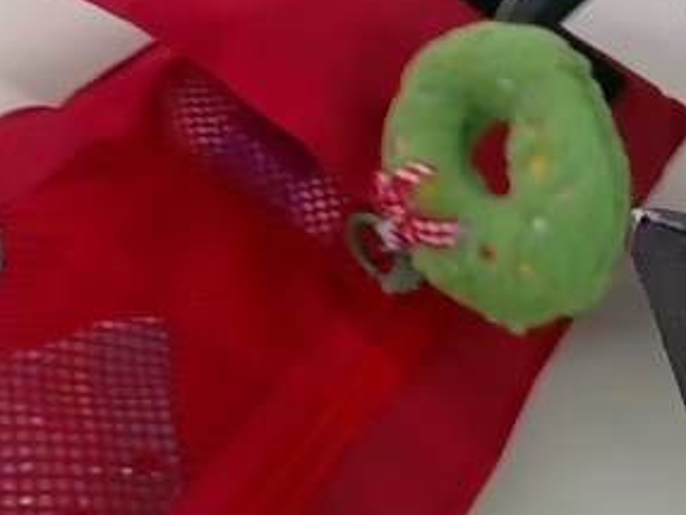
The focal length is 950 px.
between the point at (408, 439) and the point at (286, 168) which is further from camera -> point at (286, 168)
What's the spatial distance between the point at (272, 152) and the point at (250, 195) (cm)? Digits only. -> 1.5
In terms of depth, which comes first from the camera: the point at (620, 164) or the point at (279, 156)? -> point at (620, 164)
